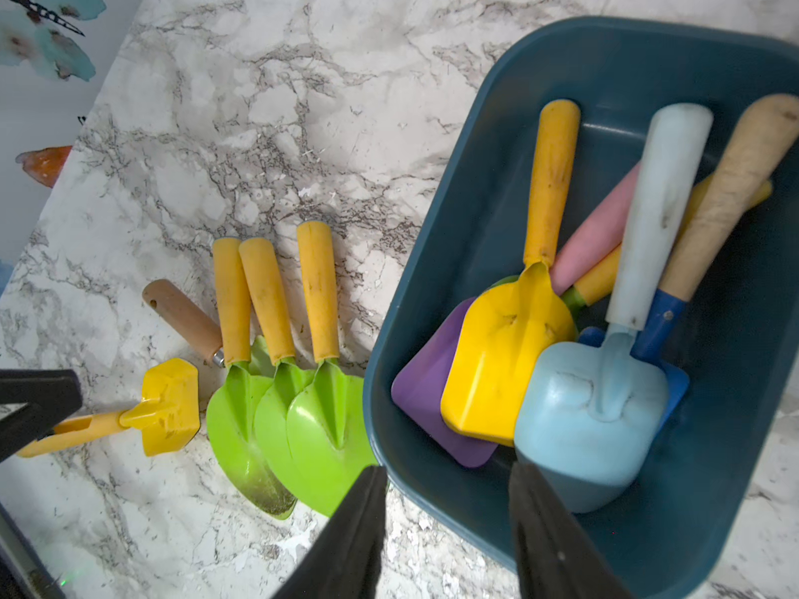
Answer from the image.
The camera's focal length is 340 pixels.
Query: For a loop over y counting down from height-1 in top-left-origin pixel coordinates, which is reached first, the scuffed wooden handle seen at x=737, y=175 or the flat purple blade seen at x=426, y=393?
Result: the flat purple blade
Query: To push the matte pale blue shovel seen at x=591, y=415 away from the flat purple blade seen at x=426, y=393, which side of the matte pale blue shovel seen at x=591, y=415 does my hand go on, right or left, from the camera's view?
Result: left
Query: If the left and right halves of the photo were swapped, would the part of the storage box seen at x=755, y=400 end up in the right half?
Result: no
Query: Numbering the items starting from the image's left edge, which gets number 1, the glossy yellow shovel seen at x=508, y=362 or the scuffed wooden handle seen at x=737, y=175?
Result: the glossy yellow shovel
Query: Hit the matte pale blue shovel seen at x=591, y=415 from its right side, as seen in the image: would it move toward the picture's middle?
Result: yes
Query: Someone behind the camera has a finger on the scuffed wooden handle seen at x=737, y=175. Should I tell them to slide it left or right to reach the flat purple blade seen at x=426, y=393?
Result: left
